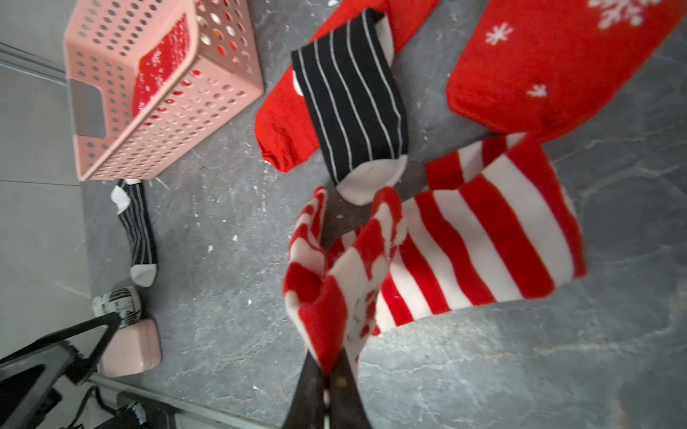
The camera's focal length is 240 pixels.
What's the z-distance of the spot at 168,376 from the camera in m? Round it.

Around 0.37 m

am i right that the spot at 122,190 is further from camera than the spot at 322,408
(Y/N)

Y

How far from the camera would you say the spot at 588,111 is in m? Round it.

Around 0.13 m

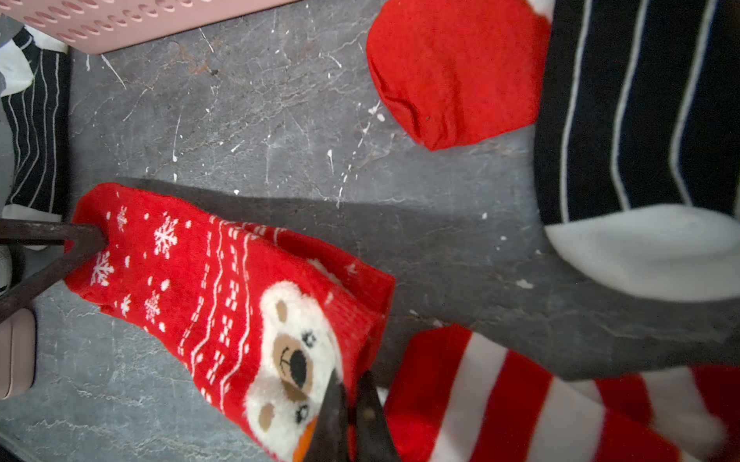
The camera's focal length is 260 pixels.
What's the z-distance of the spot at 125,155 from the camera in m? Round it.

Around 0.19 m

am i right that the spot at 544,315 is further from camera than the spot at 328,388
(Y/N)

Y

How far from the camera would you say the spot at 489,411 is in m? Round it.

Around 0.10 m

